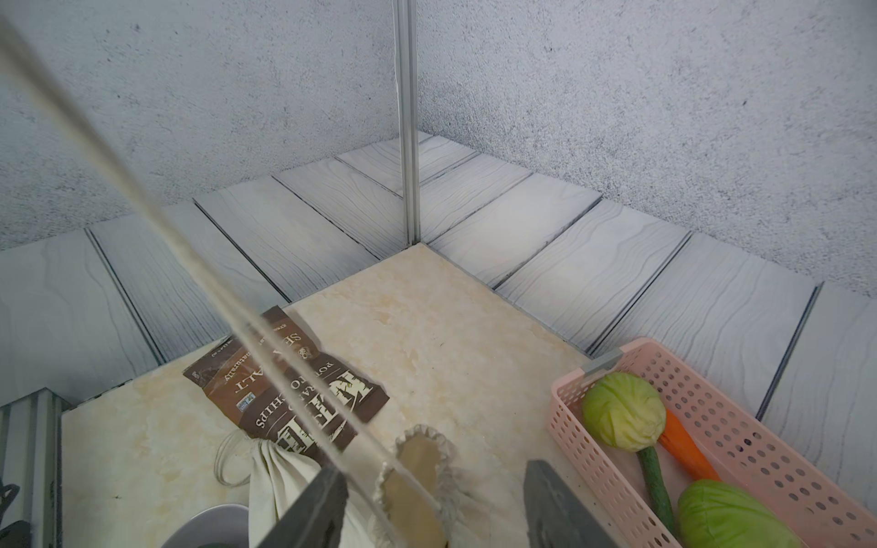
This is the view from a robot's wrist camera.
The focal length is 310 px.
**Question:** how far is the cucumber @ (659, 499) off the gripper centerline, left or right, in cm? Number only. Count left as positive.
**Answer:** -26.5

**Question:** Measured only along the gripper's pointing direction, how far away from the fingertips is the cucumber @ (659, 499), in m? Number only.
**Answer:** 0.162

